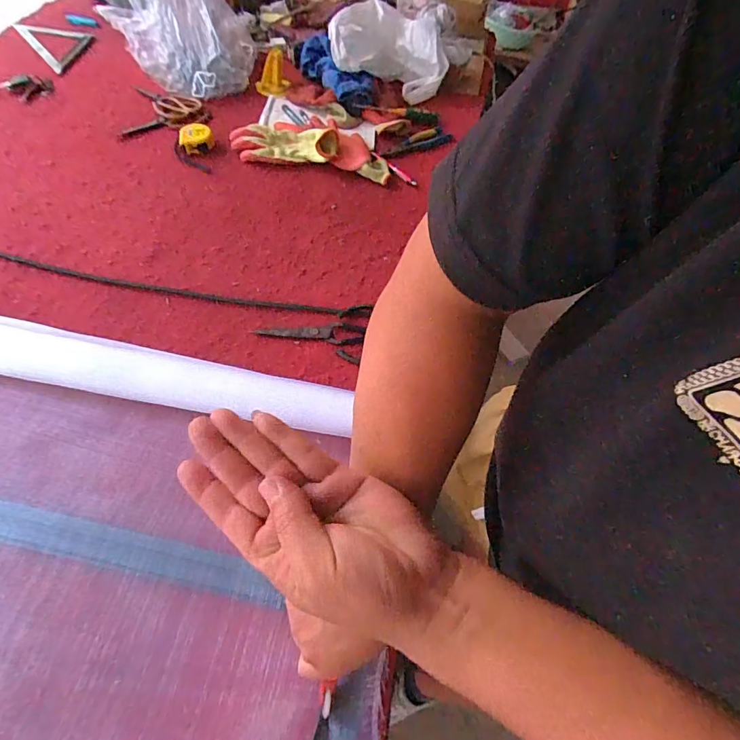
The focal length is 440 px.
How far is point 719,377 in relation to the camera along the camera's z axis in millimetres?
176

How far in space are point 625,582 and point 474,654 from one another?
0.126 meters

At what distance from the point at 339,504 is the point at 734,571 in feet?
0.816

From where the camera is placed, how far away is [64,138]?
3.066 feet

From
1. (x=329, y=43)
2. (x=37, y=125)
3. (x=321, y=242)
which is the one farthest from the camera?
(x=329, y=43)

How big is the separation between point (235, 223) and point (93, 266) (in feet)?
0.837

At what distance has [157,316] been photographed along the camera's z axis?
702mm

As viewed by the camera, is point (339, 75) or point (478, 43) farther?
point (478, 43)

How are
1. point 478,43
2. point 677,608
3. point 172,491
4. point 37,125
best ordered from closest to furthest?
point 677,608 → point 172,491 → point 37,125 → point 478,43

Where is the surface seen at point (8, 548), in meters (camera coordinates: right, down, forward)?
(-0.406, 0.201, 0.495)

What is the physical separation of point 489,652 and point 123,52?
4.593 ft

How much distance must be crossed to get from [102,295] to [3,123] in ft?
2.029

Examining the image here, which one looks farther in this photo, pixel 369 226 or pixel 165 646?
pixel 369 226

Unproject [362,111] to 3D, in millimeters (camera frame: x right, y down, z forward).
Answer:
(-19, -616, 1049)

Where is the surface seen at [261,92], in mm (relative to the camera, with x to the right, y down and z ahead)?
(-281, -719, 1143)

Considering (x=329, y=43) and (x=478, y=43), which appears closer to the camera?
(x=329, y=43)

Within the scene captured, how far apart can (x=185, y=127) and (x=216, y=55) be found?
26.4 cm

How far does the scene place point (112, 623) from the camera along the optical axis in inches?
18.43

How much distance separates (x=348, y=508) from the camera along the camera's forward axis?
291 mm

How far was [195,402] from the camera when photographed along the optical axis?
1.929 feet

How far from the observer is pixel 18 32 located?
1169 millimetres

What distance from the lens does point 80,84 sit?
1.017m

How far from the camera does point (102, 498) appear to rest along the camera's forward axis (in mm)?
534
